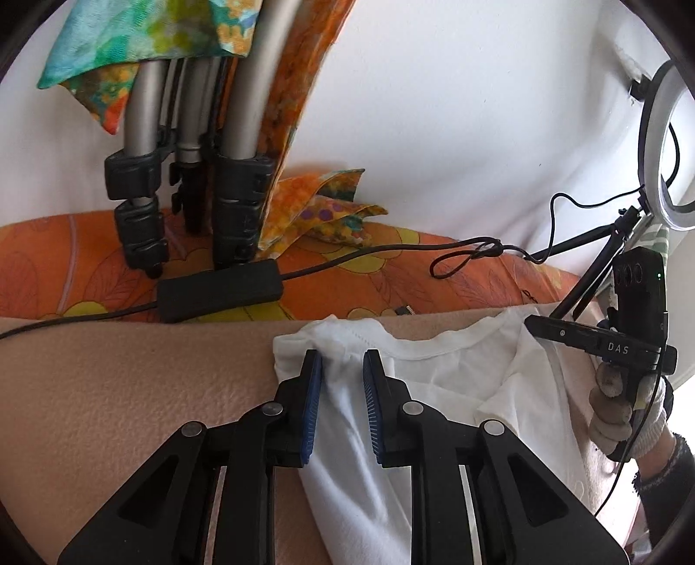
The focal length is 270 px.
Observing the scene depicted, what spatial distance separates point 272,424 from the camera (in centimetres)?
7.1

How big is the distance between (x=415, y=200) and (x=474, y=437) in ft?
0.59

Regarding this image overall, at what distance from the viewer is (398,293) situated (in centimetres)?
17.8

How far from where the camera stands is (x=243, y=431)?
66mm

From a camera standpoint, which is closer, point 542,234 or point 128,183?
point 128,183

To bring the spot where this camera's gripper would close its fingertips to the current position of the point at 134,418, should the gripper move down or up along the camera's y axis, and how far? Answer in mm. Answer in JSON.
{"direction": "down", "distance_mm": 20}

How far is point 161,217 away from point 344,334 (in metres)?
0.10

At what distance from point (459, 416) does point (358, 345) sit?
72mm

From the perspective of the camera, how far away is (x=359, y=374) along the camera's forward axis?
118 mm

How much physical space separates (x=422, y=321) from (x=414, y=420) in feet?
0.32

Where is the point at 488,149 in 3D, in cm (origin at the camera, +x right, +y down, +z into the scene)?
(11.6, -11.1, 16.9)

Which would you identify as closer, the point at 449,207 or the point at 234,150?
the point at 234,150

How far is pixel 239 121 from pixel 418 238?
0.600 ft

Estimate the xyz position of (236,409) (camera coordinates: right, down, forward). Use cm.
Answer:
(-4.5, 5.1, 9.9)

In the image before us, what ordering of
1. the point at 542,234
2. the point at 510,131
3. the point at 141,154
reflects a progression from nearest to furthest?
1. the point at 141,154
2. the point at 510,131
3. the point at 542,234

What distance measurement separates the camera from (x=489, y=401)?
0.448 feet

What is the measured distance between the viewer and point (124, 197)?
0.08 m

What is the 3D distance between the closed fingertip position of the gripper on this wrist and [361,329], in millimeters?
18

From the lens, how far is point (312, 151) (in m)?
0.15

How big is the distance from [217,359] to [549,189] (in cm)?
33.9

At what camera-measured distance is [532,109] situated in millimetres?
136

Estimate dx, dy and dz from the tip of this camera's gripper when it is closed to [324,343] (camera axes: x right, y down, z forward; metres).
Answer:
(-0.008, -0.010, -0.009)

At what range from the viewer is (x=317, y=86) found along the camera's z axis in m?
0.11

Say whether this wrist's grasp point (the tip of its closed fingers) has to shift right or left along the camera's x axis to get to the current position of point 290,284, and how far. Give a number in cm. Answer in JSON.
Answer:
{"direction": "left", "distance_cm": 2.9}

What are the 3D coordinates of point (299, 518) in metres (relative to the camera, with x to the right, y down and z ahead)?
(-0.017, 0.093, 0.078)

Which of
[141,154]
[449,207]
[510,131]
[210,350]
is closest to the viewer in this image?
[141,154]

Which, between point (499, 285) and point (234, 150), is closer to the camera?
point (234, 150)
